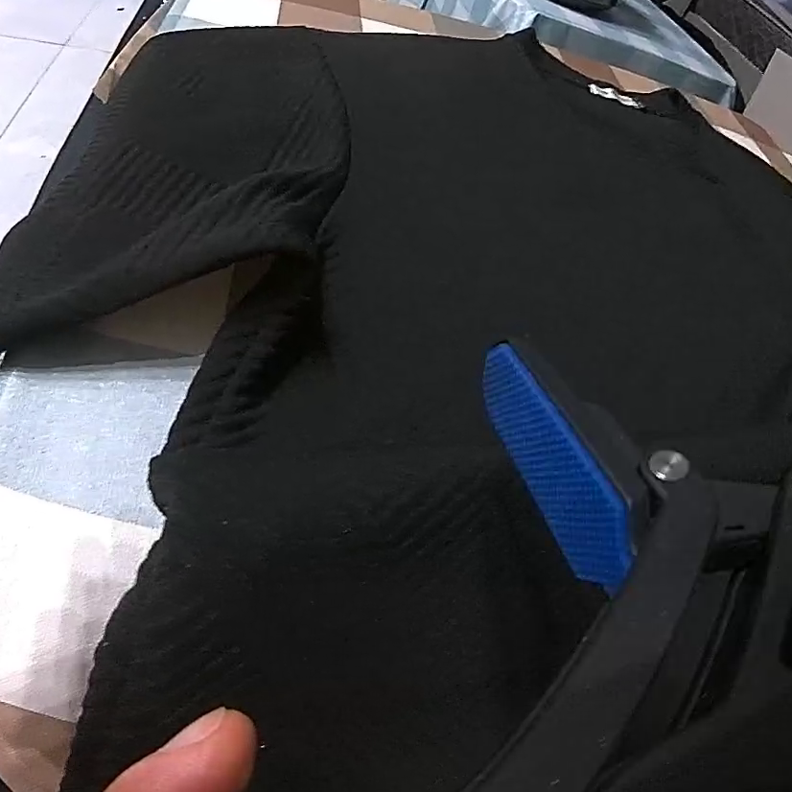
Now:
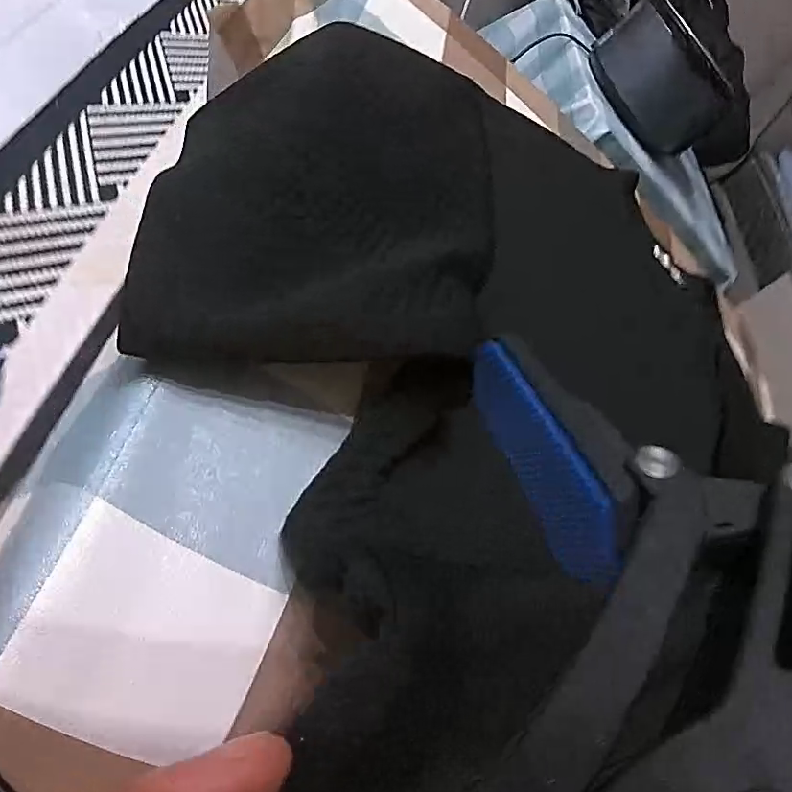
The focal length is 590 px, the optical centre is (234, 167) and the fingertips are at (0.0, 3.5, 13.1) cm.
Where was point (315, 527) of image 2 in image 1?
[188, 466]
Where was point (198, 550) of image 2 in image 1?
[79, 508]
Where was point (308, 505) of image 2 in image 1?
[177, 444]
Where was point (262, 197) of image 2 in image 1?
[88, 201]
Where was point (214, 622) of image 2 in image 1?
[111, 577]
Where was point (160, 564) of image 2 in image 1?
[44, 526]
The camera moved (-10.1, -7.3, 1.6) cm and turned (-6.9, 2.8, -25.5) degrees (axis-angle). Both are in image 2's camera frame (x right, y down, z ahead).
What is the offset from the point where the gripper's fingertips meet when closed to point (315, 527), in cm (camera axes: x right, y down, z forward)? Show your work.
Same point in image 1: (188, 466)
Lens distortion: too large to triangulate
Estimated depth: about 18.8 cm
Right of the camera: about 3.0 cm
Down from the camera: about 13.4 cm
From the fingertips = (right, down, depth) - fingertips = (3.0, 13.4, 18.8) - (0.0, 3.5, 13.1) = (3.0, 9.9, 5.7) cm
Between the fingers? no
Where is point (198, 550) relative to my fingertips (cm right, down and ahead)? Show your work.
Same point in image 1: (79, 508)
Lens distortion: too large to triangulate
Estimated depth: about 18.3 cm
Right of the camera: about -1.3 cm
Down from the camera: about 14.1 cm
From the fingertips = (right, down, depth) - fingertips = (-1.3, 14.1, 18.3) - (0.0, 3.5, 13.1) = (-1.3, 10.6, 5.2) cm
Between the fingers? no
